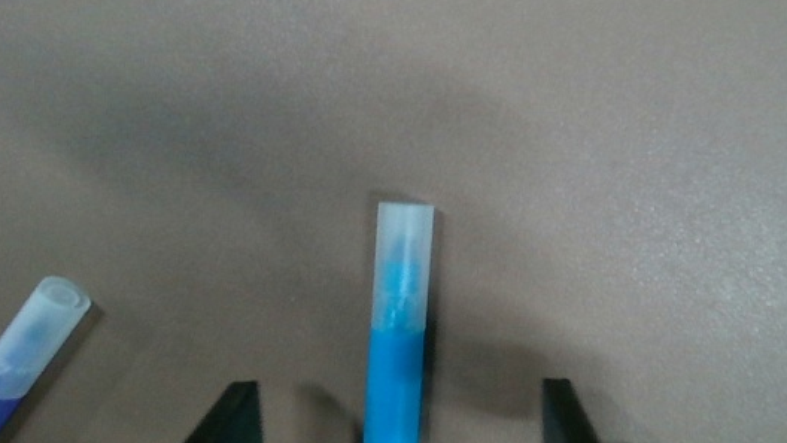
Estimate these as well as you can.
Q: Give the distance from the end effector fingertips to the blue marker at (403,230).
A: 4.9cm.
